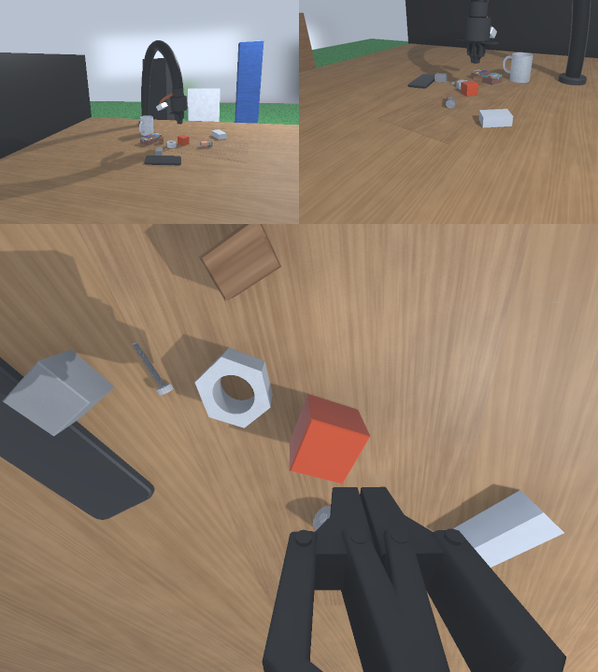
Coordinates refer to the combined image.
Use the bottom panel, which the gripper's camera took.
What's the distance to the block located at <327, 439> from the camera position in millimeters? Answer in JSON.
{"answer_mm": 149}
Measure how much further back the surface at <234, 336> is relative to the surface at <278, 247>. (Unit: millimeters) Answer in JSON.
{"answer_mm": 23}
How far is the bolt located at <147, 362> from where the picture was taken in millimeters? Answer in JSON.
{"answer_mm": 153}
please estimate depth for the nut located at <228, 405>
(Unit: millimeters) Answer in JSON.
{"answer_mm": 163}
